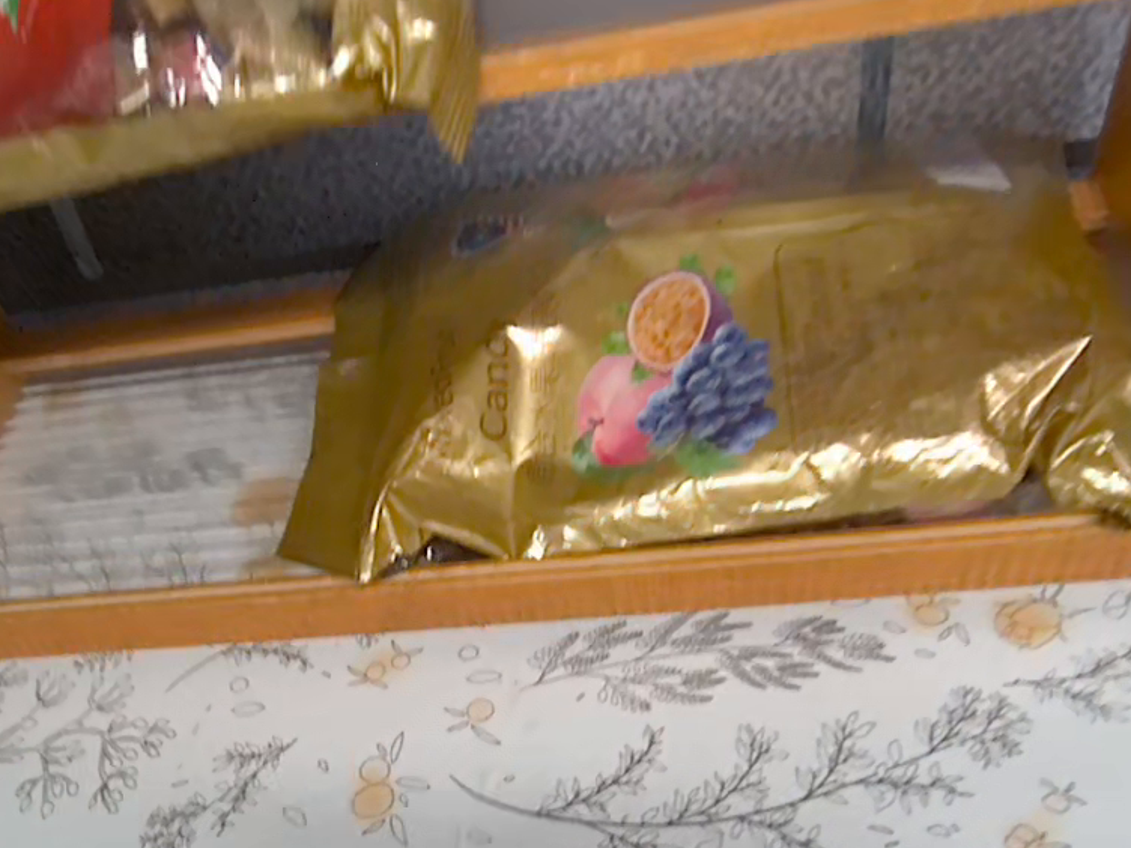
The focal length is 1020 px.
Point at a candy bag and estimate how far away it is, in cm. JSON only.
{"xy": [793, 343], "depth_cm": 31.1}
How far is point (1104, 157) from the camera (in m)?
0.373
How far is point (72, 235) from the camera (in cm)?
47.7
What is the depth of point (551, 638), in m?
0.331
